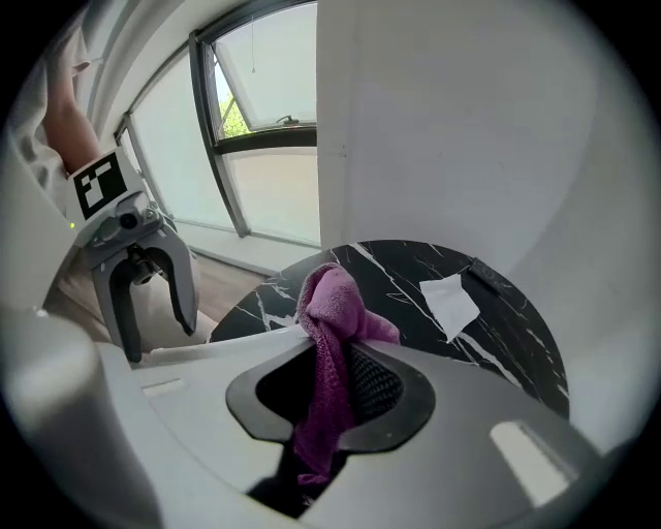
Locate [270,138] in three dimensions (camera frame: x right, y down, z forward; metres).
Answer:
(-0.347, -0.688, 0.709)

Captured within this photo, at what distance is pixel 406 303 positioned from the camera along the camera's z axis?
0.257m

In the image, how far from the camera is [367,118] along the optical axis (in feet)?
1.179

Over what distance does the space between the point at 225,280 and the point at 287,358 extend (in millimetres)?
1370

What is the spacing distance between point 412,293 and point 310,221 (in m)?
0.951

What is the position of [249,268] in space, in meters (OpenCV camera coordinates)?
(-0.674, 0.056, 1.186)

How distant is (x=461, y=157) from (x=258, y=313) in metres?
0.680

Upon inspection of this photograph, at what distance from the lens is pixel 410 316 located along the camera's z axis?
24.0 centimetres

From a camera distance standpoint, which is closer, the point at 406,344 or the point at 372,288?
the point at 406,344

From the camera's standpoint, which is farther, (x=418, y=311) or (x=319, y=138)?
(x=319, y=138)

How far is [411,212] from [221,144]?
124.3 cm

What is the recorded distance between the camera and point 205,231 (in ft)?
4.773

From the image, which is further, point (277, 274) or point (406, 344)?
point (277, 274)

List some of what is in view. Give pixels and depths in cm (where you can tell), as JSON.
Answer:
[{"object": "window", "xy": [258, 124]}, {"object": "cloth", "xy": [331, 311], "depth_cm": 9.9}]

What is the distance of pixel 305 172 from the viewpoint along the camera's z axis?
835 mm

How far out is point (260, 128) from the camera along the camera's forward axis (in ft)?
3.031

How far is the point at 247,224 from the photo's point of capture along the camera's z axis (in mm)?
1341

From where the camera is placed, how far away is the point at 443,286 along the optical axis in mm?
269
